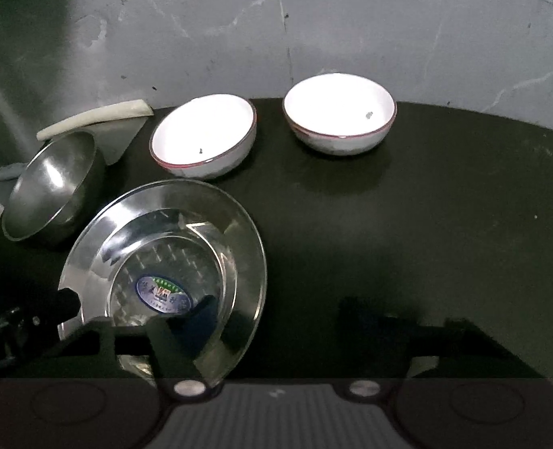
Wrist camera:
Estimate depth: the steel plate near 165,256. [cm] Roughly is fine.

Roughly 20 centimeters from the viewpoint.

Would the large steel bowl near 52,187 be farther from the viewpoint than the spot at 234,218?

yes

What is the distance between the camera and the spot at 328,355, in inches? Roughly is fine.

Roughly 6 inches from the viewpoint.

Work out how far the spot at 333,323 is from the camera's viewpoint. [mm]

Depth: 158 millimeters.

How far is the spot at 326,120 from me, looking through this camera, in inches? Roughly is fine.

Close to 9 inches.

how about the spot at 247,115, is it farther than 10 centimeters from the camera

yes

